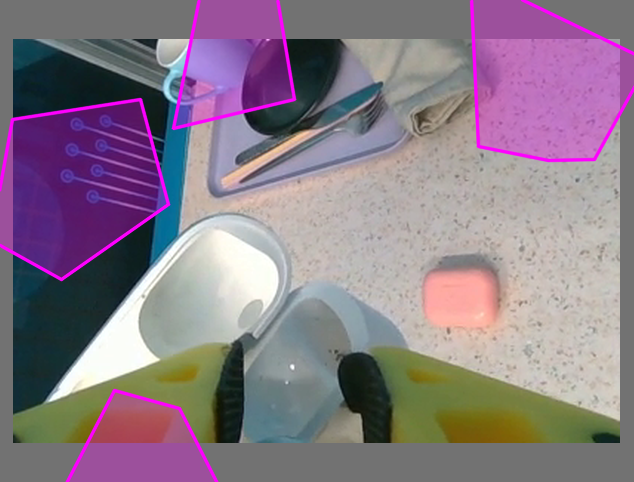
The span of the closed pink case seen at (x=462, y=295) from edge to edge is 6 centimetres.
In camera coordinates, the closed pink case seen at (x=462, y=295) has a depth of 43 centimetres.
